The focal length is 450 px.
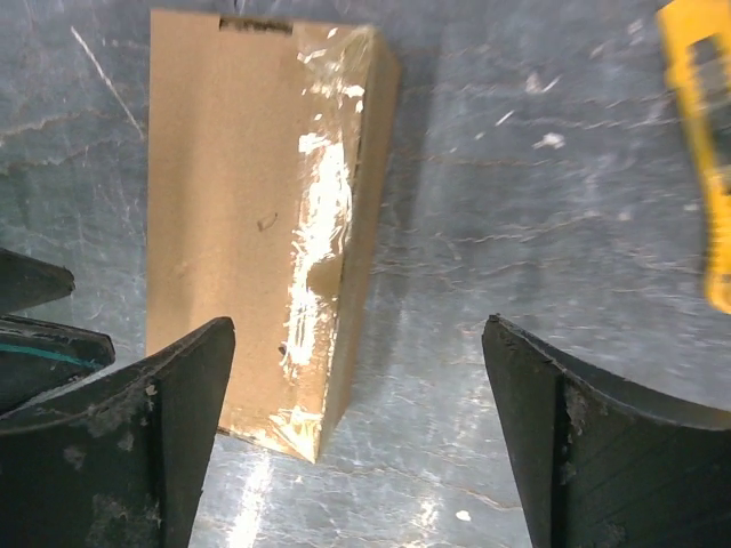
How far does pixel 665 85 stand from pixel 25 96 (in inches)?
12.94

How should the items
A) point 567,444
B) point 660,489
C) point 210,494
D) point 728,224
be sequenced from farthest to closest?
1. point 210,494
2. point 728,224
3. point 567,444
4. point 660,489

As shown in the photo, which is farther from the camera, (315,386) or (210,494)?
(210,494)

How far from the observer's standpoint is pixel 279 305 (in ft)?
0.615

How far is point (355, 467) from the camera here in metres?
0.258

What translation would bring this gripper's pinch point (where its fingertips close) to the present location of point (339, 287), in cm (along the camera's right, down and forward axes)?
(-0.7, -1.3, 3.0)

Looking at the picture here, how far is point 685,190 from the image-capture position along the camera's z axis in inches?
7.34

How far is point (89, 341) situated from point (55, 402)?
0.090 m

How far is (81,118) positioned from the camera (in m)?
0.250

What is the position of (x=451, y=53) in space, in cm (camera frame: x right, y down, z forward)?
(3.9, -9.8, 19.6)

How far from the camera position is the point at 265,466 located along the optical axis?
27.4 centimetres

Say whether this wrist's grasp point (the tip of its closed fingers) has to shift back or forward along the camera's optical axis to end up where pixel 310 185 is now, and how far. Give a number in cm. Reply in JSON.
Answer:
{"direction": "forward", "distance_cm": 2.3}

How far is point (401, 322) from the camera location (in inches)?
9.10

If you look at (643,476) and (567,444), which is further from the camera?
(567,444)

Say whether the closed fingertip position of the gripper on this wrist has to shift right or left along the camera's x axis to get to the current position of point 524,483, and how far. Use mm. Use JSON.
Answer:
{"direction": "right", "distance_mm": 45}

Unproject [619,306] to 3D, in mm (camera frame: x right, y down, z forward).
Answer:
(118, 15, 203)

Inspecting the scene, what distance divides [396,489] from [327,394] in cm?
10.1

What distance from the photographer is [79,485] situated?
69 millimetres

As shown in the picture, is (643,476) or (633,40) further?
(633,40)

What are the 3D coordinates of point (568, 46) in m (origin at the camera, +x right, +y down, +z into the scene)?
(0.086, -0.096, 0.185)

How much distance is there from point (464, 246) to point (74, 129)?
0.748 ft

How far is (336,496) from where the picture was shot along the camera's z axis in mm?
266

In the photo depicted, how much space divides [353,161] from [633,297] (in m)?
0.141

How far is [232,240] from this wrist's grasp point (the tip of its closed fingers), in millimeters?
72

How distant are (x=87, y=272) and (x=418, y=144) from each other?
0.708 ft

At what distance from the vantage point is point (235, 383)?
20.1cm

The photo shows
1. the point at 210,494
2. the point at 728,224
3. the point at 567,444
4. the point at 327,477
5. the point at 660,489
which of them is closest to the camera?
the point at 660,489
